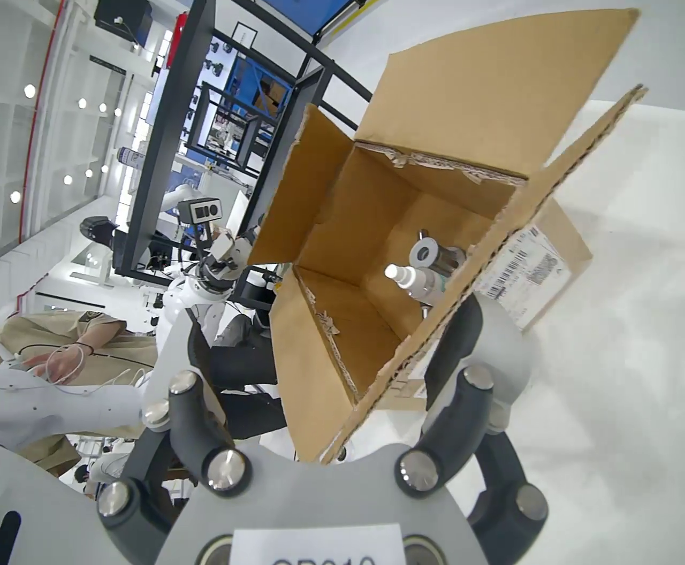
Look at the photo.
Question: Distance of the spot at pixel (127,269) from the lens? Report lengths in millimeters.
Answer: approximately 750 mm

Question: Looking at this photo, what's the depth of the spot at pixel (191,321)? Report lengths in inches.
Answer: approximately 4.1 in

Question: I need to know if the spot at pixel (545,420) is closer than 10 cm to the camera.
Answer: no

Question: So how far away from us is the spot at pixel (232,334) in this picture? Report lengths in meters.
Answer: approximately 1.340 m

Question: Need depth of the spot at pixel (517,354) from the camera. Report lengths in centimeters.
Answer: approximately 7.6 cm

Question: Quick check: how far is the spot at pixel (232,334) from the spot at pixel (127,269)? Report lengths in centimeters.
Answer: approximately 67.1 cm

